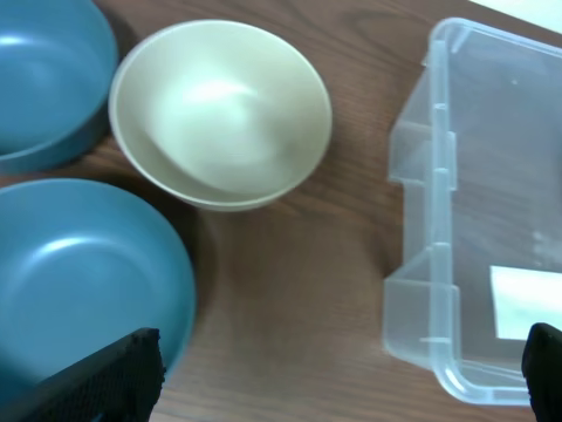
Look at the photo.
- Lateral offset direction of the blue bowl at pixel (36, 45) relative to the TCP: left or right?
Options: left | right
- left
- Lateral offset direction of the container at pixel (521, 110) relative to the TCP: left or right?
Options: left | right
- right
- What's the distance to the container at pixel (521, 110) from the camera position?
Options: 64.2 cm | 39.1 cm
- 39.1 cm
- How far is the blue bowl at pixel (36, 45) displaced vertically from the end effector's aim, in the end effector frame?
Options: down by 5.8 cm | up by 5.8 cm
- up by 5.8 cm
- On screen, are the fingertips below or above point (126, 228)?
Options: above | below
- below
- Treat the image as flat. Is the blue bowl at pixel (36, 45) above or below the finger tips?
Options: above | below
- above
